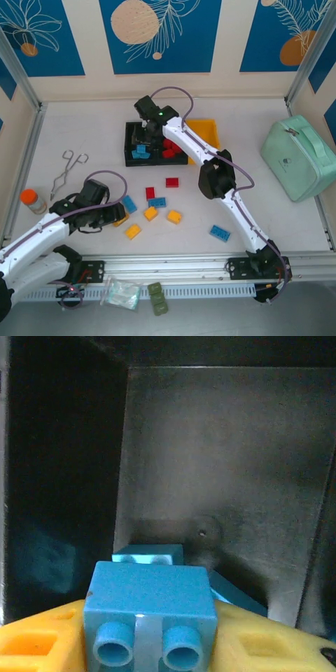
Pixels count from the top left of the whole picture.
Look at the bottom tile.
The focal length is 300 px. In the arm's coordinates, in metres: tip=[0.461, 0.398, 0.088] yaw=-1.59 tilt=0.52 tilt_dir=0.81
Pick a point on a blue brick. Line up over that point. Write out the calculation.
Blue brick: pixel (149, 602)
Where the gripper would land: (147, 614)
Offset right in the picture ≈ 0.008 m
Offset up in the picture ≈ 0.013 m
Picture right, in the arm's axes = (cos(yaw), sin(yaw)) = (cos(-1.59), sin(-1.59)) = (-0.019, -1.000)
Picture up, in the arm's axes = (-sin(yaw), cos(yaw)) = (1.000, -0.019)
Move = offset right · picture right + offset up · picture up = 0.008 · (-0.019, -1.000) + 0.013 · (1.000, -0.019) = (0.013, -0.008) m
Target = tip + move = (0.461, 0.398) + (0.013, -0.008) = (0.474, 0.390) m
Distance to move = √(0.013² + (-0.008)²) = 0.015 m
Lined up before the move (within 0.02 m)? 0.015 < 0.02, so yes
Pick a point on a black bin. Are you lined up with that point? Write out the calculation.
Black bin: pixel (236, 454)
Where the gripper would land: (147, 614)
Offset right in the picture ≈ 0.018 m
Offset up in the picture ≈ 0.052 m
Picture right, in the arm's axes = (cos(yaw), sin(yaw)) = (cos(-1.59), sin(-1.59)) = (-0.019, -1.000)
Picture up, in the arm's axes = (-sin(yaw), cos(yaw)) = (1.000, -0.019)
Move = offset right · picture right + offset up · picture up = 0.018 · (-0.019, -1.000) + 0.052 · (1.000, -0.019) = (0.052, -0.019) m
Target = tip + move = (0.461, 0.398) + (0.052, -0.019) = (0.513, 0.379) m
Distance to move = √(0.052² + (-0.019)²) = 0.055 m
Lined up (within 0.02 m)? 0.055 ≥ 0.02, so no
